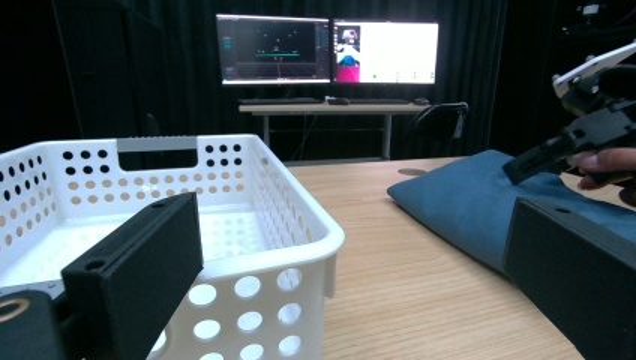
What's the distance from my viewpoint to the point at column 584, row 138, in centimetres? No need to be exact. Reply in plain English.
The point at column 584, row 138 lies at roughly 29 centimetres from the camera.

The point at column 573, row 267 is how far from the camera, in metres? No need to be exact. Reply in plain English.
Seen from the camera, the point at column 573, row 267 lies at a depth of 0.06 metres.

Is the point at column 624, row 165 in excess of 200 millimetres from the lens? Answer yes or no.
yes

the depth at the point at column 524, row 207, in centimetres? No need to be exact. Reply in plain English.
From the lens, the point at column 524, row 207 is about 8 centimetres away.

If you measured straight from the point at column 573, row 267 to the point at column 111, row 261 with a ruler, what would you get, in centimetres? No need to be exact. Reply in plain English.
The distance separating the point at column 573, row 267 and the point at column 111, row 261 is roughly 8 centimetres.

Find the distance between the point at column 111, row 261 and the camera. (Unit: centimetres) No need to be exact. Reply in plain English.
The camera sees the point at column 111, row 261 at a depth of 5 centimetres.

